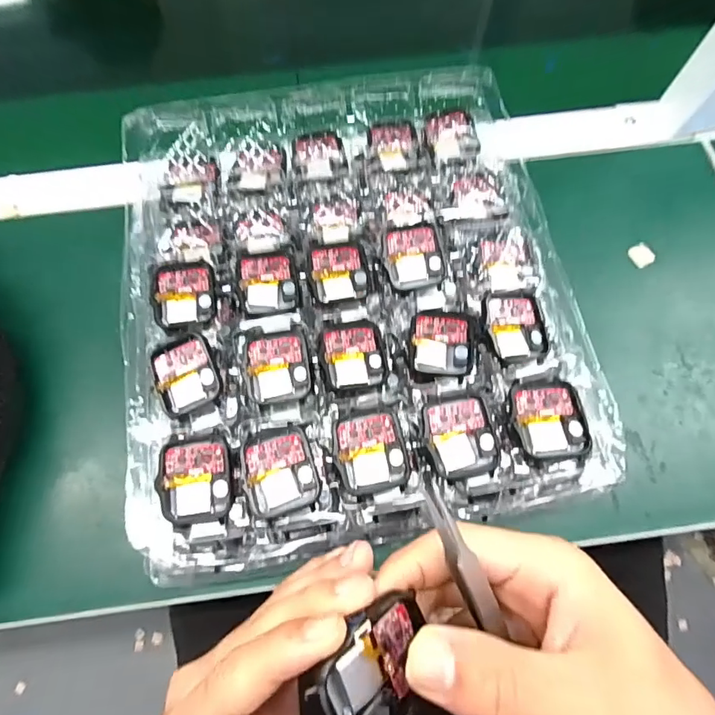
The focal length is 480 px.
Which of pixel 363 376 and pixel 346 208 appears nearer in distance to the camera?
pixel 363 376

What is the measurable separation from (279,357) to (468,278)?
0.433 feet

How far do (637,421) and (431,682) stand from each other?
0.255 m

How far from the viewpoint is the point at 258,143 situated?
32.9 centimetres

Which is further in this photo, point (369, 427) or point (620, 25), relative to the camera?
point (620, 25)

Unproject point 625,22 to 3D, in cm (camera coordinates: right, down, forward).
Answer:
(66.1, -82.9, 113.4)

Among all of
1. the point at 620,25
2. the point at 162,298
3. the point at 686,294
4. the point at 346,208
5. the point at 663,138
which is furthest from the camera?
the point at 620,25

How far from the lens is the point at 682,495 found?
326 millimetres

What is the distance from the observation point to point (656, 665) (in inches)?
6.91

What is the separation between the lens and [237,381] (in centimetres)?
28.4

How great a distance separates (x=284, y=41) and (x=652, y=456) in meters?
0.950

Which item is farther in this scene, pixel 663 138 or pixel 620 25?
pixel 620 25

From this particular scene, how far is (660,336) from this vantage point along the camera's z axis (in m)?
0.354

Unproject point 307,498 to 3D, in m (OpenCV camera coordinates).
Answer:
(-0.027, 0.073, 0.258)

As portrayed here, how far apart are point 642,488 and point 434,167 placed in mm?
255

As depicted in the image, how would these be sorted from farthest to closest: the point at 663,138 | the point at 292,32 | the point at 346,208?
the point at 292,32, the point at 663,138, the point at 346,208

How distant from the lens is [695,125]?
15.62 inches

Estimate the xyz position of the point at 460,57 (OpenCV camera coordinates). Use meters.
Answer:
(0.179, -0.522, 0.796)

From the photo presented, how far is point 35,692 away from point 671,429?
112.6 centimetres

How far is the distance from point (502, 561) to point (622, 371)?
225 mm

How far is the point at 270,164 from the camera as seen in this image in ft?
1.084

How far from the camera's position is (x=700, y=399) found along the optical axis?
34.0 centimetres

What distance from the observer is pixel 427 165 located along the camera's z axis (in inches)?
12.70
